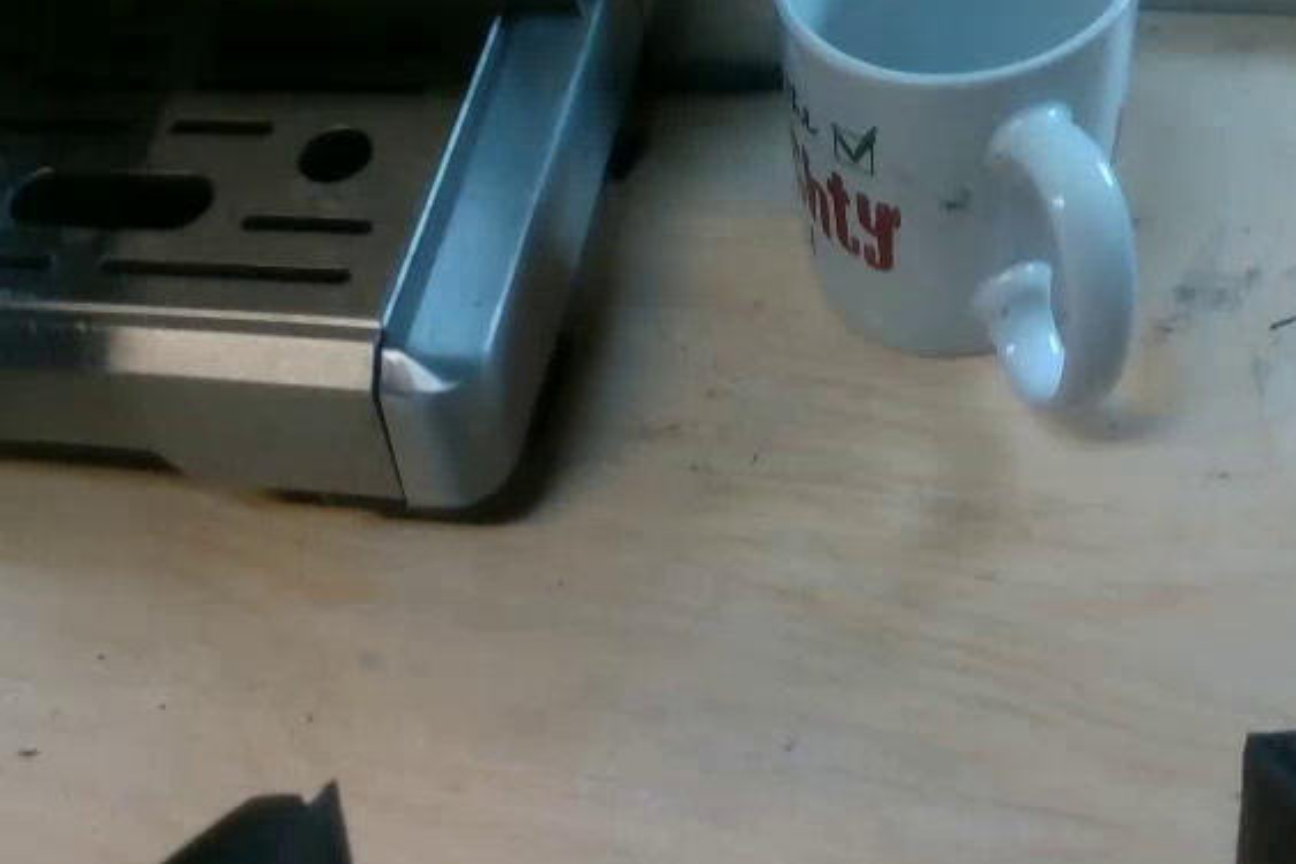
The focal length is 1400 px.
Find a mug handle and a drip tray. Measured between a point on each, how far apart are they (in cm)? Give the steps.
Mug handle: at (1065, 352), depth ≈ 31.5 cm
Drip tray: at (267, 288), depth ≈ 33.7 cm
Offset in the image plane ≈ 18.6 cm
Depth offset = 33.7 - 31.5 = 2.2 cm
Straight-line distance = √(offset in the image plane² + depth offset²) = √(18.6² + 2.2²) = 18.7 cm
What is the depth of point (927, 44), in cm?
36.8
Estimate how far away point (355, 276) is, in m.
0.336
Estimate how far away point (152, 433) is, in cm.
35.7
